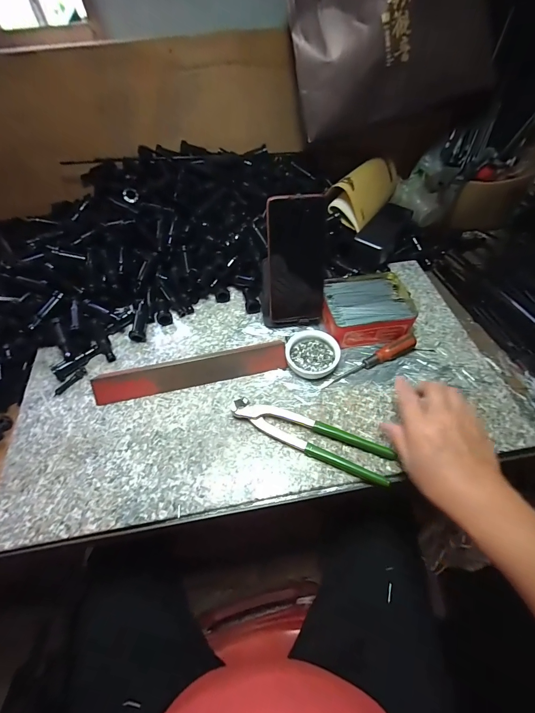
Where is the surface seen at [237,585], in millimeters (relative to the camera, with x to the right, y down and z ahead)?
(-82, 622, 880)

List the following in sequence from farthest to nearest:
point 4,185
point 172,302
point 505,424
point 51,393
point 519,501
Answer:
point 4,185, point 172,302, point 51,393, point 505,424, point 519,501

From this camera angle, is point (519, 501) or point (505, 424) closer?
point (519, 501)

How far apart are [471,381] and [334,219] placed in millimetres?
332

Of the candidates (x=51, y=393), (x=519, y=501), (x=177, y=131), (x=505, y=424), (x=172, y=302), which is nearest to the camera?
(x=519, y=501)

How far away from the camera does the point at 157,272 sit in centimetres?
54.2

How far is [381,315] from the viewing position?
463mm

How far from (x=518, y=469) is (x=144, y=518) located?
2.959 ft

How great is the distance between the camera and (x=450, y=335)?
0.49 m

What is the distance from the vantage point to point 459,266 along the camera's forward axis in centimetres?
61.5

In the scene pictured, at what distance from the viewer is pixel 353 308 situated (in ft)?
1.57

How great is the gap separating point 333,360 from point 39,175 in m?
0.83

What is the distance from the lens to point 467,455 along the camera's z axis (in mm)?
292

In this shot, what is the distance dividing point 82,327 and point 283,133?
1.653 feet

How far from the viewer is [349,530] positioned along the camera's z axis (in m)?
0.48

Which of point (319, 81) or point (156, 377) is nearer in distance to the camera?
point (156, 377)

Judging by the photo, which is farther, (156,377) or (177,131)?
(177,131)

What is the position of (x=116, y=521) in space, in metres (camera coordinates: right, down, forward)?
(-0.162, 0.178, 0.348)

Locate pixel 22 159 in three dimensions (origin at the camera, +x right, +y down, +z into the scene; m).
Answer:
(-0.546, -0.440, 0.721)

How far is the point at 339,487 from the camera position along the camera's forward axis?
367mm

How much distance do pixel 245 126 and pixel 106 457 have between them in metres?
0.60

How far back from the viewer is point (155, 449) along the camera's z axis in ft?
1.29

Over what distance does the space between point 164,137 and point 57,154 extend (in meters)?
0.37
